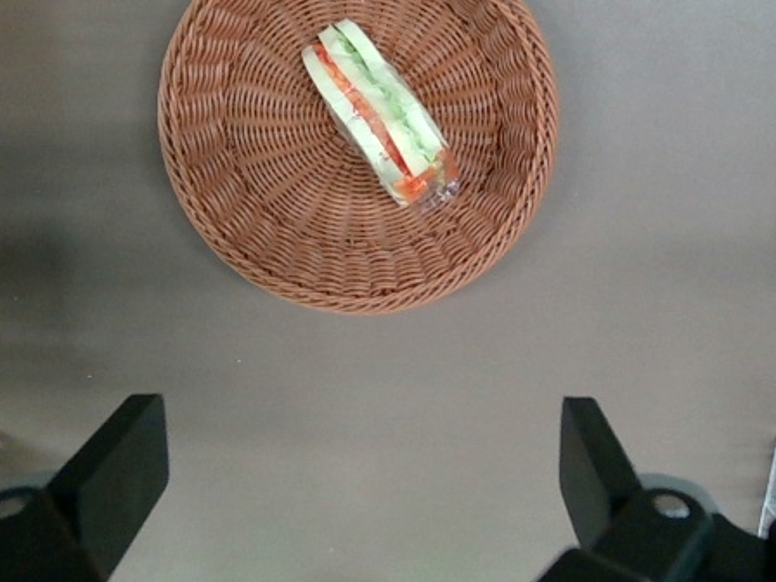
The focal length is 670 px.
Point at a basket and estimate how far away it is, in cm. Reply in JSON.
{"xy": [269, 182], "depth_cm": 54.7}
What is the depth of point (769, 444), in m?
0.621
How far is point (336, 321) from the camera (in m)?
0.588
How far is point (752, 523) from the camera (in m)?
0.641
